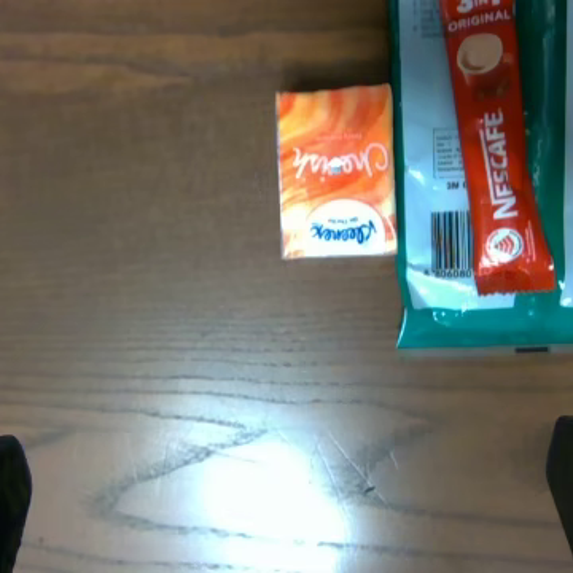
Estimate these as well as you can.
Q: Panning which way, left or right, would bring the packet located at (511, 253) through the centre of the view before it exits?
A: right
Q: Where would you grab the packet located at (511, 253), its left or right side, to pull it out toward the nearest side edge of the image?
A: right
